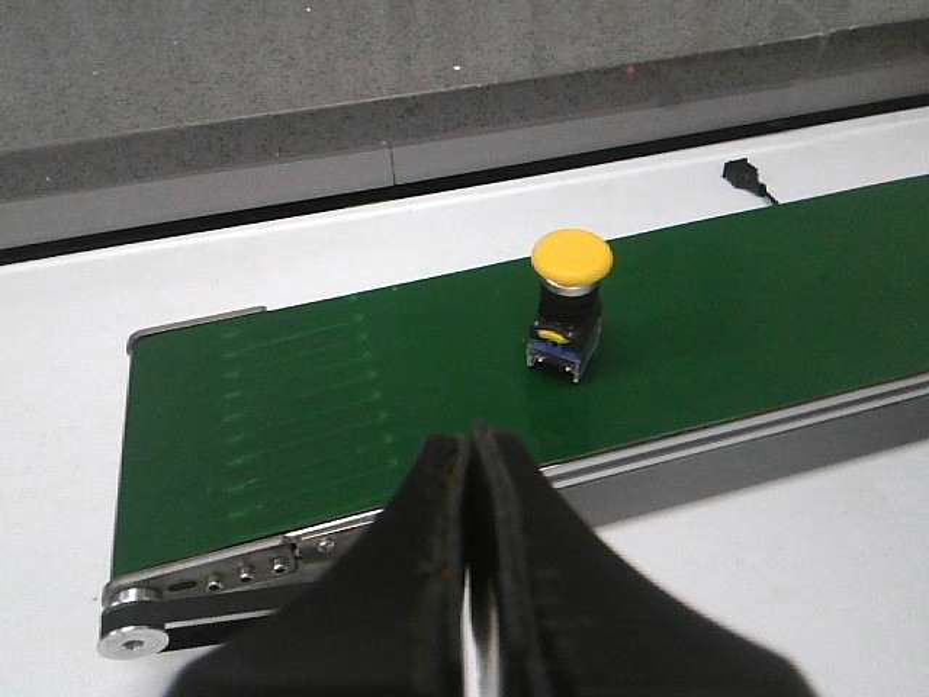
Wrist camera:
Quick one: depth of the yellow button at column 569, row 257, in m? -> 0.317m, roughly.
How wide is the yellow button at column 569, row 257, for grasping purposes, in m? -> Around 0.035m across.
